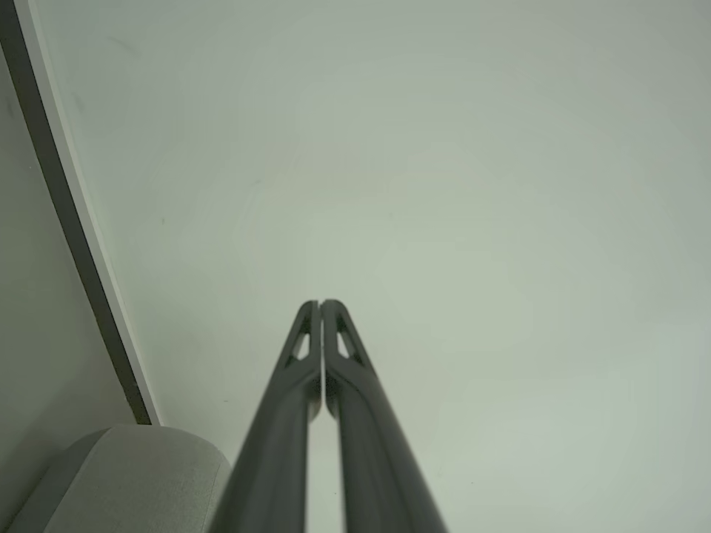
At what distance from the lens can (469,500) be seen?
3.659ft

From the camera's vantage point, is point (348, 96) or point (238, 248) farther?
point (238, 248)

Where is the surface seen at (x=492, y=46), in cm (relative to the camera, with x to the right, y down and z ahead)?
(19.6, -31.8, 54.9)

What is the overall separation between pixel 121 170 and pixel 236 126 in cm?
22.0

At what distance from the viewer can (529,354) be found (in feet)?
2.73

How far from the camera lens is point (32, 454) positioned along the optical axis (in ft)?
1.76

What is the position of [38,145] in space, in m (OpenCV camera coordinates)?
(-0.531, -0.207, 0.545)

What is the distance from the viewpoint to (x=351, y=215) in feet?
2.15

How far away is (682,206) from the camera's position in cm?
67.6

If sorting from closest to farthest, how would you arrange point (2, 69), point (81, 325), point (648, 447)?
point (2, 69) < point (81, 325) < point (648, 447)

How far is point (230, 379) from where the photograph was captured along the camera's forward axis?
82.4cm

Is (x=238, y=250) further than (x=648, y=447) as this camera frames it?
No

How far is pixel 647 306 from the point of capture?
0.78 m

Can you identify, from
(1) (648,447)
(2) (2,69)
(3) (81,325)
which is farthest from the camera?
(1) (648,447)

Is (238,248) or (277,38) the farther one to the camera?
(238,248)

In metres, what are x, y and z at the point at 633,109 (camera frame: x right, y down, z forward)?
(0.428, -0.242, 0.599)

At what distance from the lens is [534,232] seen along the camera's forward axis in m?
0.69

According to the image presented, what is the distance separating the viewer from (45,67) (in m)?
0.49

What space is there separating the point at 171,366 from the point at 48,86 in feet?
1.96

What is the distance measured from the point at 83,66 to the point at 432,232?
2.065 ft

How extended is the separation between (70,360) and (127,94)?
1.688 feet

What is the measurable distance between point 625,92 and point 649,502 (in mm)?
1281

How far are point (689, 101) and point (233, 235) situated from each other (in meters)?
0.77
